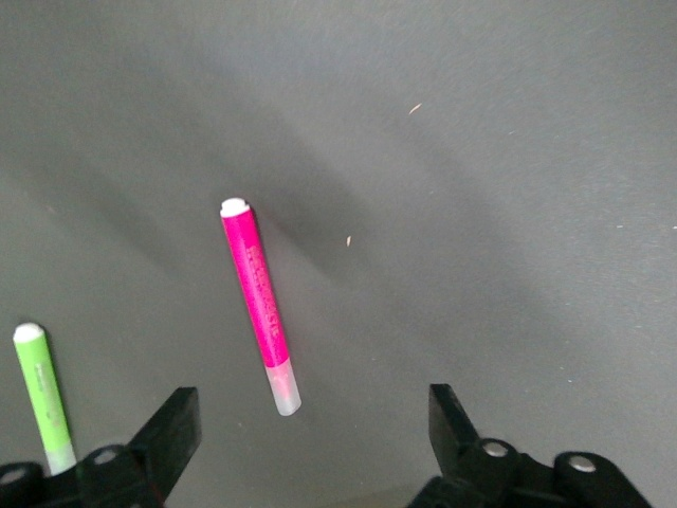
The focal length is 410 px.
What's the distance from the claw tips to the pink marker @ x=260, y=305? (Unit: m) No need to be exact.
0.08 meters, roughly.
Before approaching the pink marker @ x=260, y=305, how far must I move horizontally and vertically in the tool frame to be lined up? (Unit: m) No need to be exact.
Shift 0.03 meters left and 0.03 meters up.
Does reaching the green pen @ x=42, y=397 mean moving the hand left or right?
For the green pen @ x=42, y=397, it's left.
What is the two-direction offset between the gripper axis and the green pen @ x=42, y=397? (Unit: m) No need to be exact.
Go 0.19 meters left and 0.04 meters down.
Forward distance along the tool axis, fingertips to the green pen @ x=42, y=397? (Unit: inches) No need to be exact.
Roughly 4 inches.
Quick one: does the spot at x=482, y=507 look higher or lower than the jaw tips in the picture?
The spot at x=482, y=507 is lower in the picture.
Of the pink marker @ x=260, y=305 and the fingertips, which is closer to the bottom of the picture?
The fingertips are nearer the bottom of the picture than the pink marker @ x=260, y=305.
